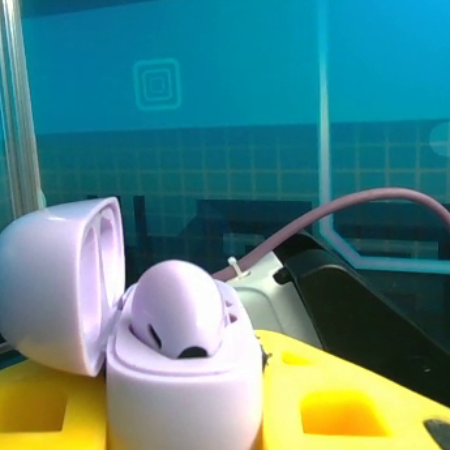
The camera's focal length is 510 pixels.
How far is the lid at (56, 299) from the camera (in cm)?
6.9
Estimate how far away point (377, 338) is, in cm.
26.9
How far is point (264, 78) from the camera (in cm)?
71.1
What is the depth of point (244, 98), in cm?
72.6
